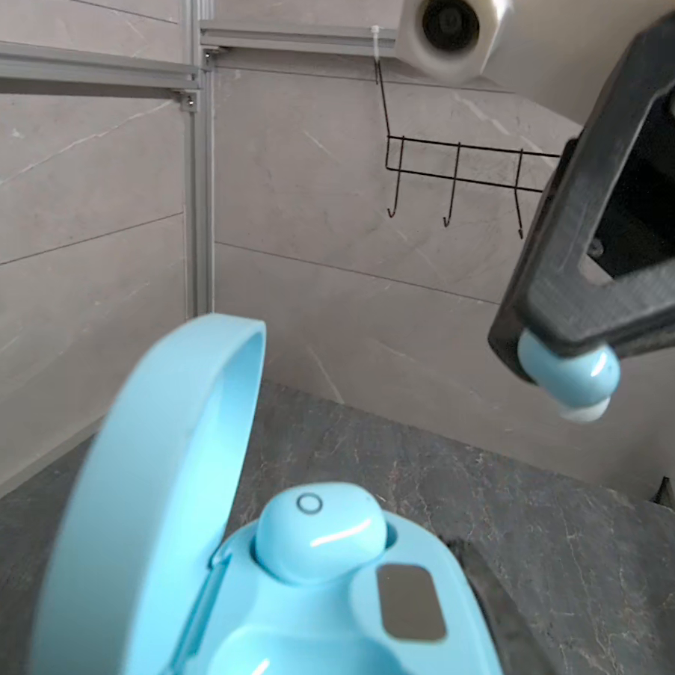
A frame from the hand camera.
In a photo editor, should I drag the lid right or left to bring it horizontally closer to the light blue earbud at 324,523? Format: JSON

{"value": "right"}

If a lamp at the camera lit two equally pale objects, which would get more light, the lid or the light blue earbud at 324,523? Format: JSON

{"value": "the lid"}

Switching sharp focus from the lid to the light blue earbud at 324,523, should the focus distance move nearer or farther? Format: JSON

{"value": "farther"}

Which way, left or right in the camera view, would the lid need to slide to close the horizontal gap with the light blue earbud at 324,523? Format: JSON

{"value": "right"}

